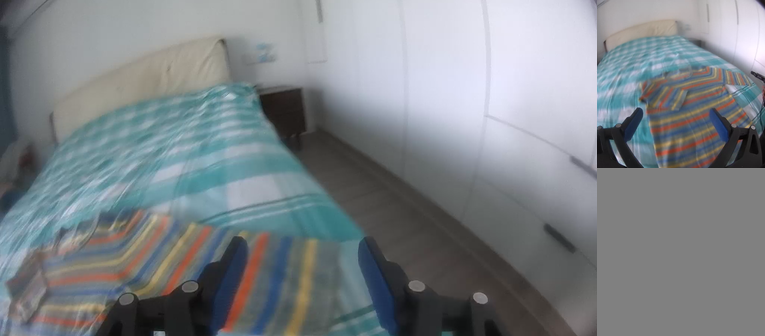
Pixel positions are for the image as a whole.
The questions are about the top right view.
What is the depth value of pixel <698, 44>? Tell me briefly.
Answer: Roughly 153.5 centimeters from the viewpoint.
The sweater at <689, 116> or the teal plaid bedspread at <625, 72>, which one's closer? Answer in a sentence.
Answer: The sweater is closer to the camera.
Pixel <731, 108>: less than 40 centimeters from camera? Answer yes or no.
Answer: Yes
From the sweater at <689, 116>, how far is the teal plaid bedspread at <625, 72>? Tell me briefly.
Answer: Roughly 57.7 centimeters in a straight line.
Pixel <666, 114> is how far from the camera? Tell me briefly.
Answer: Around 26.0 centimeters.
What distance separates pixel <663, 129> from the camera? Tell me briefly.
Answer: Roughly 21.6 centimeters.
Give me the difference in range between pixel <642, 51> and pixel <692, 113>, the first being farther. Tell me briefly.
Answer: Around 72.1 centimeters, I think.
